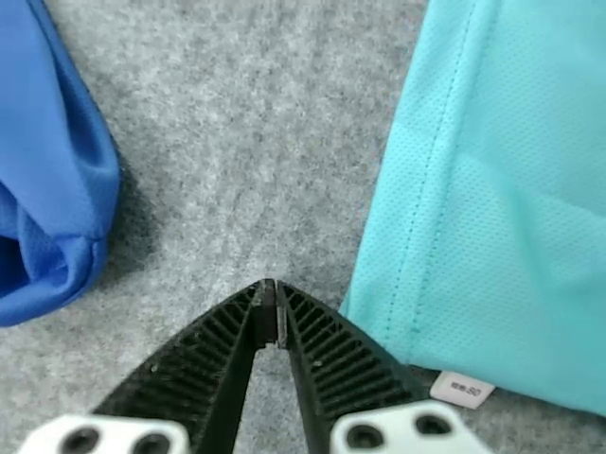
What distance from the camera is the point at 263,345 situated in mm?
118

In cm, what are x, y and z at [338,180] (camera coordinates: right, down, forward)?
(1.4, -1.3, 13.3)

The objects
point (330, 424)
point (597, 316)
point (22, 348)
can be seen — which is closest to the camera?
point (330, 424)

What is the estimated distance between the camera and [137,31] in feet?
0.452

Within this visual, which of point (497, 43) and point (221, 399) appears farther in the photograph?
point (497, 43)

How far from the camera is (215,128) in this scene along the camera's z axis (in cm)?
13.6

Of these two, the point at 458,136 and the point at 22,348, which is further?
the point at 22,348

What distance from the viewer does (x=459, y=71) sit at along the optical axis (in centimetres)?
12.3

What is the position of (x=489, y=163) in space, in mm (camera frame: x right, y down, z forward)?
(56, -17, 122)

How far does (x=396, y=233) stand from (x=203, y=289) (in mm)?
63

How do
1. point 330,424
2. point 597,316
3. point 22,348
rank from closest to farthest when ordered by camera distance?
point 330,424 → point 597,316 → point 22,348

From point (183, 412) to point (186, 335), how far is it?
0.022 m

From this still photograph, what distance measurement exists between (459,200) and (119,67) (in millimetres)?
112

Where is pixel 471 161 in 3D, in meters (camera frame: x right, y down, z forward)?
(0.050, -0.017, 0.121)

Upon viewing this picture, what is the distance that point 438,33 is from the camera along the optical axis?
125mm

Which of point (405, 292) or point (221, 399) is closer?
point (221, 399)

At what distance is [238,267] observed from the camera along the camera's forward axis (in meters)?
0.137

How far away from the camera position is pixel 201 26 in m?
0.136

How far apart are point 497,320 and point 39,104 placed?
0.139 m

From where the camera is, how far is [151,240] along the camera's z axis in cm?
14.0

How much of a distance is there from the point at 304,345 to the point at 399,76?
0.275 feet

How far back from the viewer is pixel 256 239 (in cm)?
13.6

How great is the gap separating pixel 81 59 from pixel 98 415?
0.113 metres
